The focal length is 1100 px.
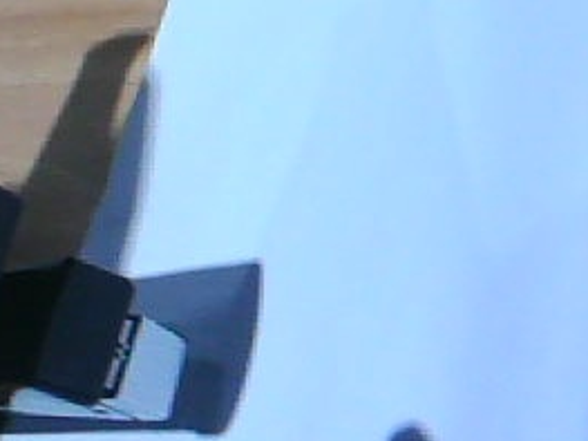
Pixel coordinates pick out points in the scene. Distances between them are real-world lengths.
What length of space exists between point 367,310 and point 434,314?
16 millimetres

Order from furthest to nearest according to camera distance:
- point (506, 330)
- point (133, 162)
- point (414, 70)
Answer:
point (133, 162) → point (414, 70) → point (506, 330)

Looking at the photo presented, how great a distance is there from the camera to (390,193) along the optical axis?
22.8 centimetres

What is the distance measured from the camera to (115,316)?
0.624ft

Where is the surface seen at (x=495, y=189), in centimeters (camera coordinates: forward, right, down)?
(21.3, 3.9, -0.6)

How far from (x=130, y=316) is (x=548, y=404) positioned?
0.072 m

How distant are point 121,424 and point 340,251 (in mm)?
57

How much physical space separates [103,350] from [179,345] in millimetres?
19

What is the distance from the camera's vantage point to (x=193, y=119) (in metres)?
0.278

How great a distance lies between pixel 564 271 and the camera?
0.642 feet

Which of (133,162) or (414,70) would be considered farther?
(133,162)

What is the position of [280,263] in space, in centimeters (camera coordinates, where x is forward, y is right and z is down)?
(23.8, -0.3, 0.9)

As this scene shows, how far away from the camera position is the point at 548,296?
196 millimetres

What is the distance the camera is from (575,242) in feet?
0.643

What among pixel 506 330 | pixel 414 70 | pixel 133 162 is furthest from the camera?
pixel 133 162

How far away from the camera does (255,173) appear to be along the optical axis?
25.5 centimetres

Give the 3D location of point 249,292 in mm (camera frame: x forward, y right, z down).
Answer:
(240, -9, 15)

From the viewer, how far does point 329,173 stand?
9.46 inches

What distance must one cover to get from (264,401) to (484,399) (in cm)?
4.7

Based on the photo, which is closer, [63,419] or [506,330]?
[506,330]

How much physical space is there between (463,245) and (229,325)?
0.055m

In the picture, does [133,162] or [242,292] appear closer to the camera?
[242,292]

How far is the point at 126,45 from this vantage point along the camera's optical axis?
0.325 m
